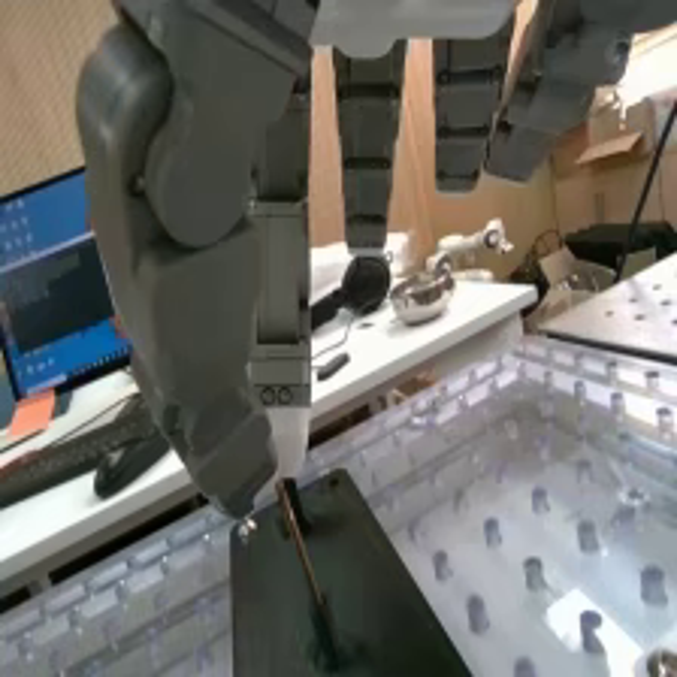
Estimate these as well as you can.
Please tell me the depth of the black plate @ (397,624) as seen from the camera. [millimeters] about 137 millimeters
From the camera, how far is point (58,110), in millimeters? about 2209 millimeters
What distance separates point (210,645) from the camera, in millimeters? about 171 millimeters
